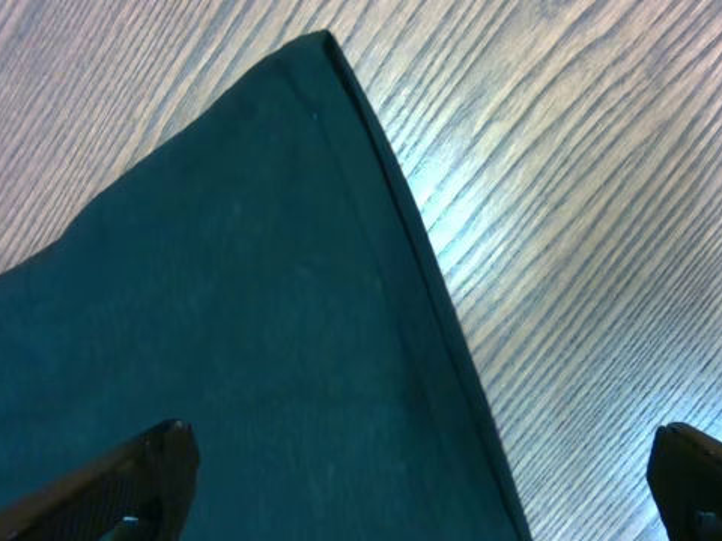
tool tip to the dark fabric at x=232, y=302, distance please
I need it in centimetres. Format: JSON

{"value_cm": 15.6}

